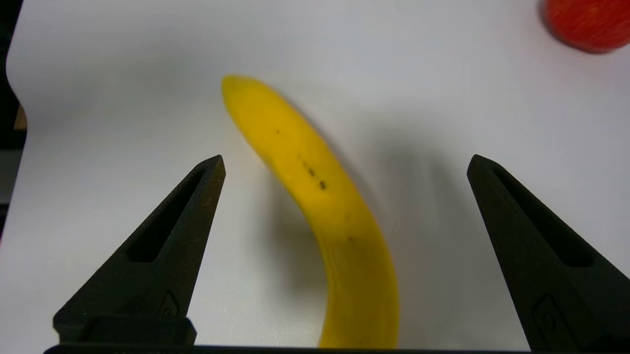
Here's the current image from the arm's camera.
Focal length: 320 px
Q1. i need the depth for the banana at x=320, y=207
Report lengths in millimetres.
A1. 176 millimetres

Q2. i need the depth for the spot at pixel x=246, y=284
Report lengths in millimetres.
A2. 185 millimetres

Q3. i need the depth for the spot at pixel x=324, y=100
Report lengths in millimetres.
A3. 241 millimetres

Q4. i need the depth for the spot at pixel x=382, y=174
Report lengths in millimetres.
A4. 226 millimetres

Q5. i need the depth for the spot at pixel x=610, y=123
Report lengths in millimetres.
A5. 285 millimetres

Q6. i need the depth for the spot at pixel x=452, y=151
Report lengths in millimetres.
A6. 244 millimetres

